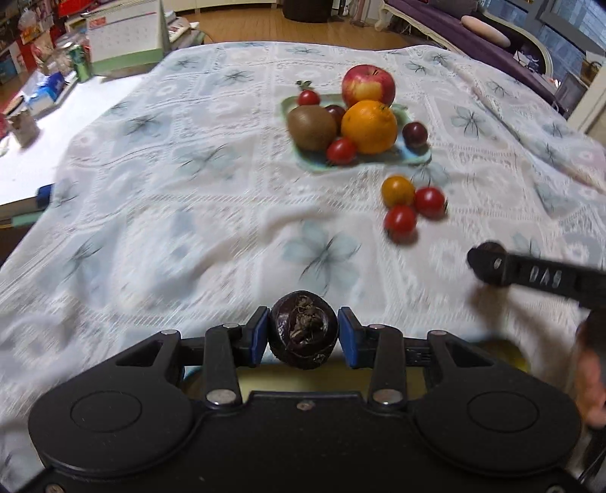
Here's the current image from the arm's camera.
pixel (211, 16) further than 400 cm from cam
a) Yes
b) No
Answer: b) No
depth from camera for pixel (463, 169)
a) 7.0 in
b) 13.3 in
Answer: b) 13.3 in
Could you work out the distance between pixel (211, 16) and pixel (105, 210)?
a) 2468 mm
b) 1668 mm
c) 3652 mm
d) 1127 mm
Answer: a) 2468 mm
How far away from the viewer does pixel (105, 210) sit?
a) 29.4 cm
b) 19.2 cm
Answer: a) 29.4 cm
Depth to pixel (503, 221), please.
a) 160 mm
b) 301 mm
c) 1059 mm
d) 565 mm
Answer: b) 301 mm
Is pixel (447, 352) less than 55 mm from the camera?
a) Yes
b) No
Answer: b) No
